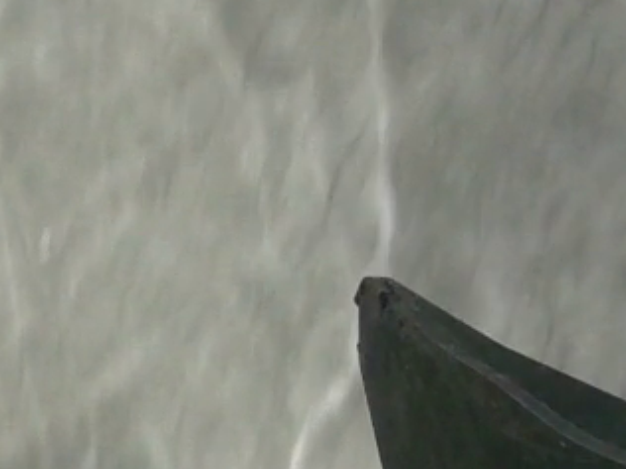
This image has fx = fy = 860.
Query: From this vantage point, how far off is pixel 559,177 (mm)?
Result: ~294 mm
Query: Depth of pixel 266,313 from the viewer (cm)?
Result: ~30.7 cm
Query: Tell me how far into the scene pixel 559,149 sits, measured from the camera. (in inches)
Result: ~11.6 in
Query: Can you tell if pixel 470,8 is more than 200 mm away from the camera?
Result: yes
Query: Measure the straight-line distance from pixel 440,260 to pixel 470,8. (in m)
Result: ~0.088 m
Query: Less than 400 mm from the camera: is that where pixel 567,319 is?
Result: yes
